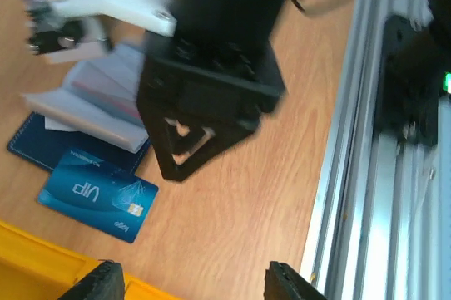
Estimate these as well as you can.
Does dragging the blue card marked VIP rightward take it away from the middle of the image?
No.
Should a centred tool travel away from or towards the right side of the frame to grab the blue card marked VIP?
Away from.
